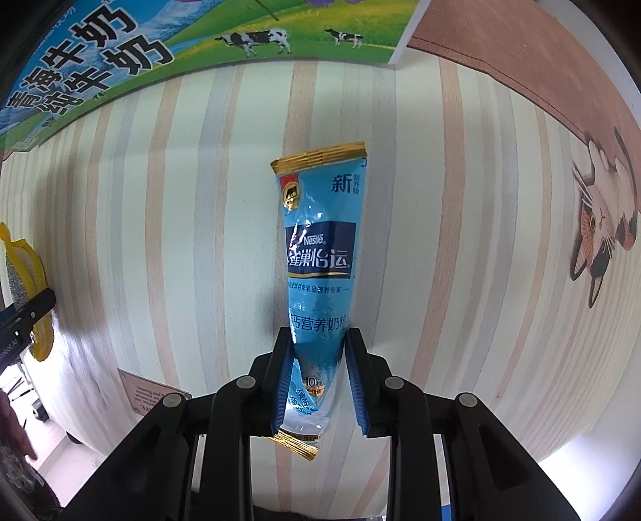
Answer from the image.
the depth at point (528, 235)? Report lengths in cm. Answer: 12.0 cm
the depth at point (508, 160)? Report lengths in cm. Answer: 10.9 cm
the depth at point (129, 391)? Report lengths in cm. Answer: 14.6 cm
